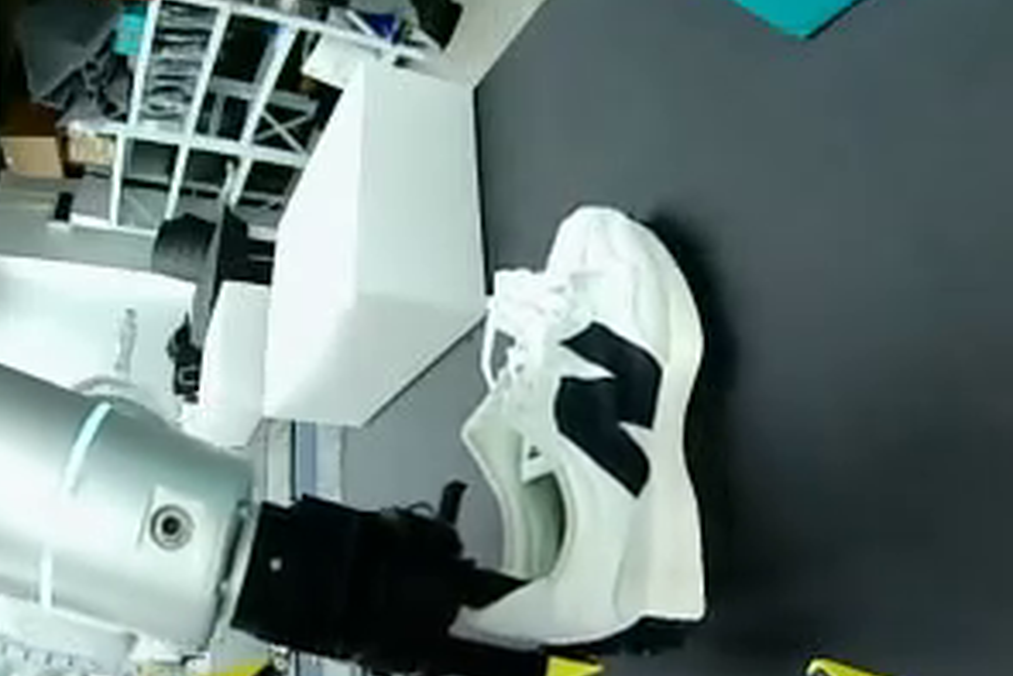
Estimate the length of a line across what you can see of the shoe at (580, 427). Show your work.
True size: about 12.8 cm
Edges: (465, 427), (681, 427)
Size in the image = 681 - 465 = 216 px
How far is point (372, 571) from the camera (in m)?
0.304
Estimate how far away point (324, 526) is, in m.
0.303
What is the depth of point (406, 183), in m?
0.696
